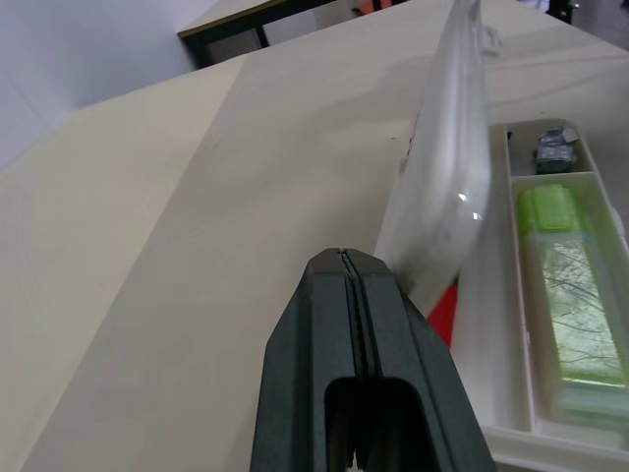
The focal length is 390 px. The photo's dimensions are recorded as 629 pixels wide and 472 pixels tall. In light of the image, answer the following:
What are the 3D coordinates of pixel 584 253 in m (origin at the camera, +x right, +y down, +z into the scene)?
(0.111, 0.007, 0.157)

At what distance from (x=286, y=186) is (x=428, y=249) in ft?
0.721

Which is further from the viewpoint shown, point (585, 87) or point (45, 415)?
point (585, 87)

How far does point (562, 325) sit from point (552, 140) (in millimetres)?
131

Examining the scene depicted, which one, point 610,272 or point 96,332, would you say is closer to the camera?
point 610,272

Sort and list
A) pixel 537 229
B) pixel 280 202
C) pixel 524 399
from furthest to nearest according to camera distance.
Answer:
1. pixel 280 202
2. pixel 537 229
3. pixel 524 399

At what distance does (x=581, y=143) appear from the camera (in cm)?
21.3

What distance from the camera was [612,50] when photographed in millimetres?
314

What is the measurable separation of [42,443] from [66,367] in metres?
0.044

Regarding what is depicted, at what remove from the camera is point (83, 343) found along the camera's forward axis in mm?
220

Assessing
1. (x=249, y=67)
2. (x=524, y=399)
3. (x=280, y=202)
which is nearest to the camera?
(x=524, y=399)

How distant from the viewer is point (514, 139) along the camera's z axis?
24.2cm

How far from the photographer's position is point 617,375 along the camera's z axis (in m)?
0.119

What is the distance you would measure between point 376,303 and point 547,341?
104mm

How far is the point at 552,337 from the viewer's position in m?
0.134

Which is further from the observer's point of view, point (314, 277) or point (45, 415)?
point (45, 415)

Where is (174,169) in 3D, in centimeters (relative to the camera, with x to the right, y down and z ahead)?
(-13.7, -6.6, 38.0)

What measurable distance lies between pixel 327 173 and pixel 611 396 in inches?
8.13

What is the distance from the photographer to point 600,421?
12.1 centimetres

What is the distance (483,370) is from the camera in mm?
142

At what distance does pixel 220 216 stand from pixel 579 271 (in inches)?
8.60

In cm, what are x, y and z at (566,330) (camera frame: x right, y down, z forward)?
(8.8, 3.3, 13.4)

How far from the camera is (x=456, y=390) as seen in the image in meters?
0.059
